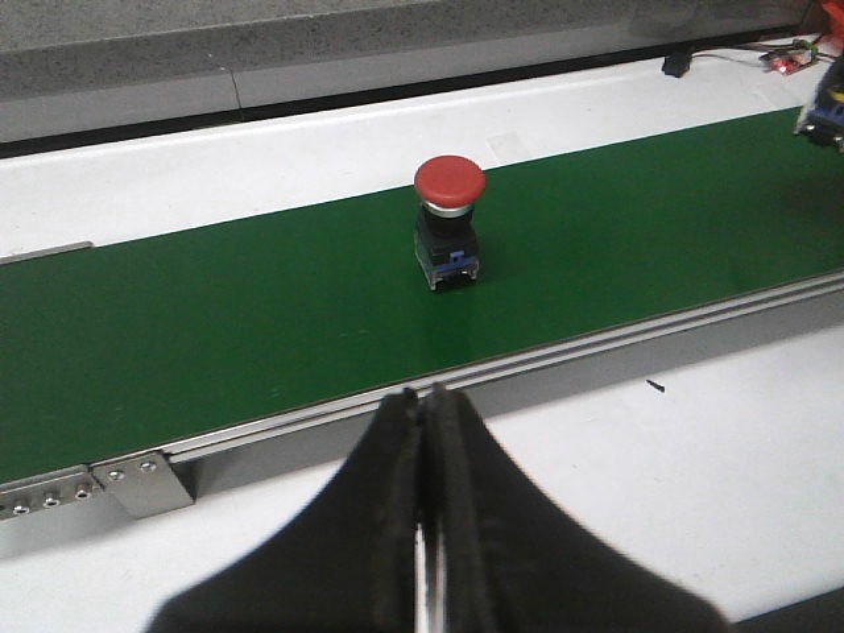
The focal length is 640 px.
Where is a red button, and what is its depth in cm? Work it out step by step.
Location: (450, 181)
Edge pixels: (414, 181), (485, 181)
Size in the image = 485 - 414 = 71 px
True size ≈ 3.6 cm
Depth = focal length × true size / size in the image = 640 × 3.6 / 71 = 32.5 cm
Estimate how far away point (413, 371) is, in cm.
35.0
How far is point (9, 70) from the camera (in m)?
0.502
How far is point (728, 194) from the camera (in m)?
0.434
